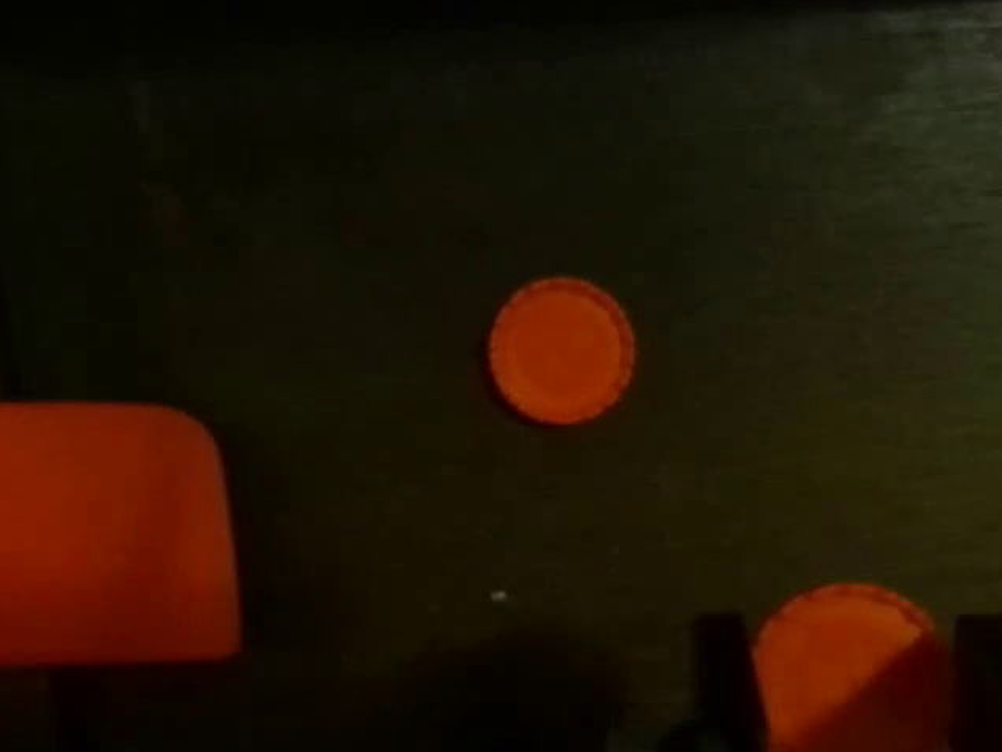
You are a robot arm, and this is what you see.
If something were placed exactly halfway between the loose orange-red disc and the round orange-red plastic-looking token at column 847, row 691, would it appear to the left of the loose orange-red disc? no
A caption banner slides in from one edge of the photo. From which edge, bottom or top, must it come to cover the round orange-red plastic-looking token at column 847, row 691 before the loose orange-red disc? bottom
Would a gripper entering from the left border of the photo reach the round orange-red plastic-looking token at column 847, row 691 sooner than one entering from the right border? no
